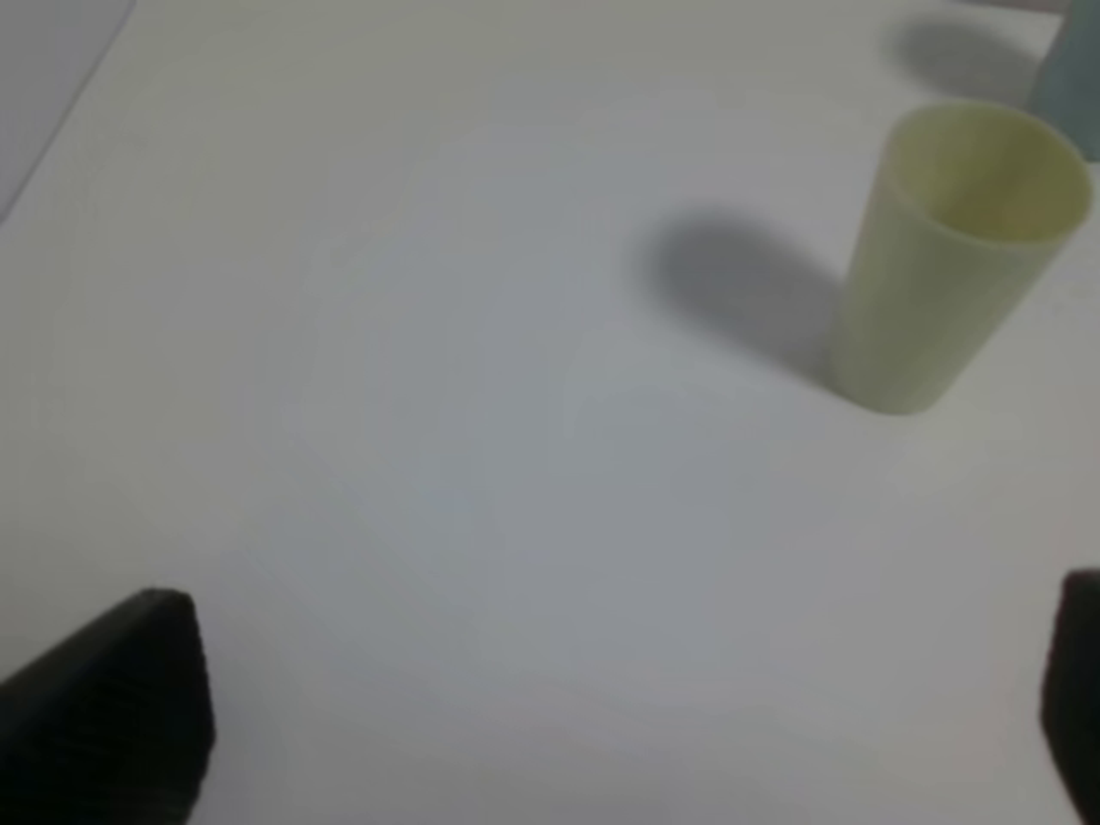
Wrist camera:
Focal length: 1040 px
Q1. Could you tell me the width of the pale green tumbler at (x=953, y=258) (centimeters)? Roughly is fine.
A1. ~6 cm

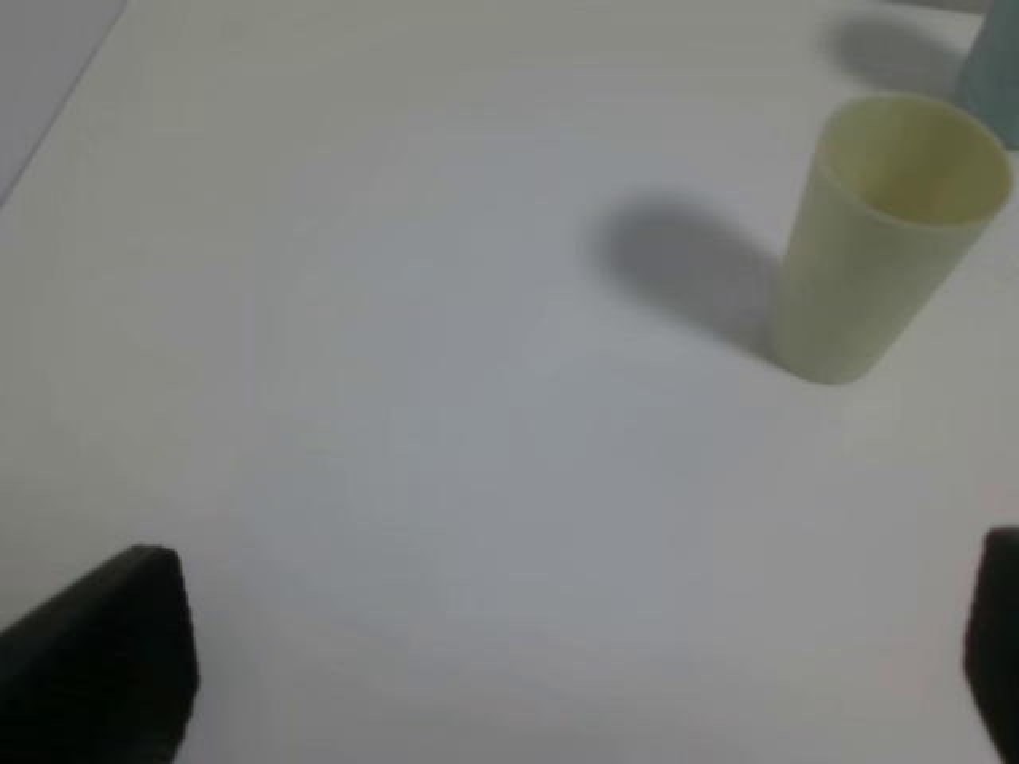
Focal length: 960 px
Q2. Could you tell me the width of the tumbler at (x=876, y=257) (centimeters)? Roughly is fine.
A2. ~6 cm

